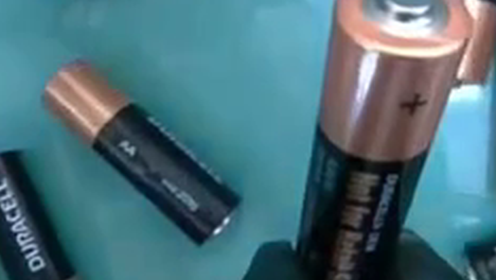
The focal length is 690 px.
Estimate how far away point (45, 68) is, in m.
0.159
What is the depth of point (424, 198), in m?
0.149
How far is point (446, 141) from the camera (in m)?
0.148
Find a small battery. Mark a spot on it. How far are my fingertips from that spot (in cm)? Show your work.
Where the fingertips would meet: pixel (323, 277), depth ≈ 10.9 cm
Small battery: pixel (113, 126), depth ≈ 14.7 cm
Forward = object depth - fingertip depth = 14.7 - 10.9 = 3.8 cm
Right of the fingertips ≈ -4.1 cm
Down from the fingertips ≈ -2.6 cm
Distance = √(forward² + right² + down²) = √(3.8² + (-4.1)² + (-2.6)²) = 6.2 cm
